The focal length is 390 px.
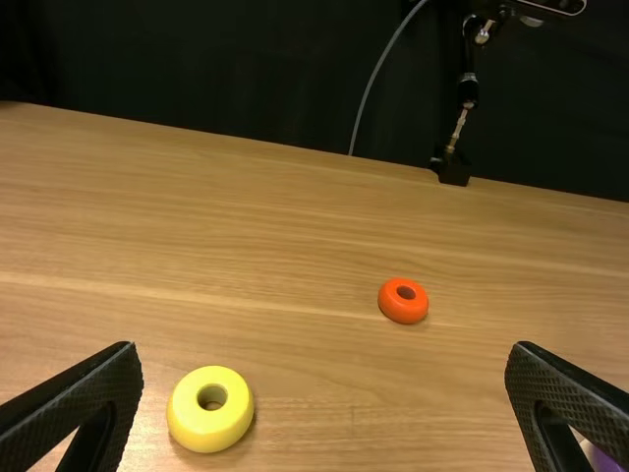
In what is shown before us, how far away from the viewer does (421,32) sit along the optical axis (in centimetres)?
60.2

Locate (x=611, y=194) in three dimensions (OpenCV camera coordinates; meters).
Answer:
(0.591, -0.080, 0.764)

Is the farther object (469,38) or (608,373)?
(469,38)

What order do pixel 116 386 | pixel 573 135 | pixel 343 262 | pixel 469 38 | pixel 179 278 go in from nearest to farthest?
pixel 116 386
pixel 179 278
pixel 343 262
pixel 469 38
pixel 573 135

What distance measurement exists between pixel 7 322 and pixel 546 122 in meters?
0.810

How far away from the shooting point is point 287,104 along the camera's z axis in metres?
0.655

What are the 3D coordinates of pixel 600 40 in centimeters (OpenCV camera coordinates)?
(46.5, -31.7, 62.6)

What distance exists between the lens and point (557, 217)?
571 mm

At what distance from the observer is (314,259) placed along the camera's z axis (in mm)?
377

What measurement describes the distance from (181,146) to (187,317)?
319 millimetres

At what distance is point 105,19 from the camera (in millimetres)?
582

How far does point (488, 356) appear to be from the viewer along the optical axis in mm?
312

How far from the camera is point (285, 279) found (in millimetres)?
344

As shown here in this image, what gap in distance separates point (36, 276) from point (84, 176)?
0.544ft

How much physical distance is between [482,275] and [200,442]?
0.319 meters

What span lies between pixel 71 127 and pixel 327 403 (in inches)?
19.75

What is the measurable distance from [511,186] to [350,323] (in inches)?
18.38

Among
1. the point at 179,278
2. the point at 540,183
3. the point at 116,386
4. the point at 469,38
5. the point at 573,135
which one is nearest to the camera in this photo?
the point at 116,386

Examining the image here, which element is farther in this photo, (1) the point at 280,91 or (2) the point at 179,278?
(1) the point at 280,91

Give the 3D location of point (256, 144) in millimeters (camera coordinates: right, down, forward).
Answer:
(-94, -137, 585)

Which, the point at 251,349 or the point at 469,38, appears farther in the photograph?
the point at 469,38

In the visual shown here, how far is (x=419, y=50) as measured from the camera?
0.615 meters

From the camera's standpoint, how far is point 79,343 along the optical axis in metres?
0.252
